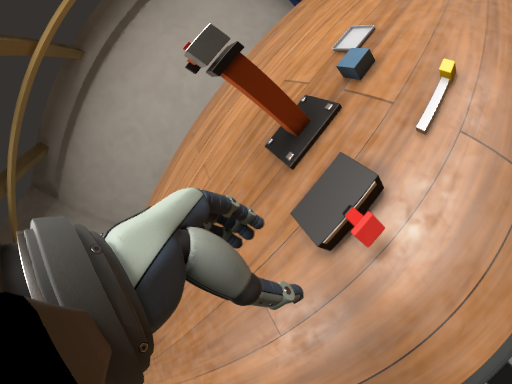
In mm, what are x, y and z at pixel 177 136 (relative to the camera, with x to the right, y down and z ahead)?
(-1370, -969, 3139)

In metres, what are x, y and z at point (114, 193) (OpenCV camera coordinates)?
(-2.763, 0.029, 3.135)

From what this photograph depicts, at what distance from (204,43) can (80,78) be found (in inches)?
139.29

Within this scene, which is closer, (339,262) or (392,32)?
(339,262)

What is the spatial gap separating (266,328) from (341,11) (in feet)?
3.643

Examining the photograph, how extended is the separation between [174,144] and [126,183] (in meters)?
1.222

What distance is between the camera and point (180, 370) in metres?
0.401

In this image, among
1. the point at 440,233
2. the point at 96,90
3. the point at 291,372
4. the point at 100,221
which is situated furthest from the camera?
the point at 100,221

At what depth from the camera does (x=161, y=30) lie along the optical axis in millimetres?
2046

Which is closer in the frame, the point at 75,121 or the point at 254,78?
the point at 254,78

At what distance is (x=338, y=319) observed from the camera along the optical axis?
22.3 cm

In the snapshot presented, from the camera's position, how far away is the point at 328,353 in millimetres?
204

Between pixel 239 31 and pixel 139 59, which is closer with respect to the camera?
pixel 139 59

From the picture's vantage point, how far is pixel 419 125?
220 millimetres

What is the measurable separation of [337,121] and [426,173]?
21.5 centimetres

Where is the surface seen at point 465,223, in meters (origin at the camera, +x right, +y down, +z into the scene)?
(0.264, 0.040, 0.142)

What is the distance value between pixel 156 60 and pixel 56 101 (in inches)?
76.39

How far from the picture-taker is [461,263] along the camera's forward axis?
0.429 feet

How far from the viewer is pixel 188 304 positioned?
50.0cm

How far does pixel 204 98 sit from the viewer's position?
2.970m

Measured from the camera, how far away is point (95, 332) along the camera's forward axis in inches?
0.81

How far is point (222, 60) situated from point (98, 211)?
4360 mm

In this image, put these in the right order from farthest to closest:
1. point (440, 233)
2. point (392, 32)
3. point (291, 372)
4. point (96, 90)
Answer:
point (96, 90)
point (392, 32)
point (291, 372)
point (440, 233)
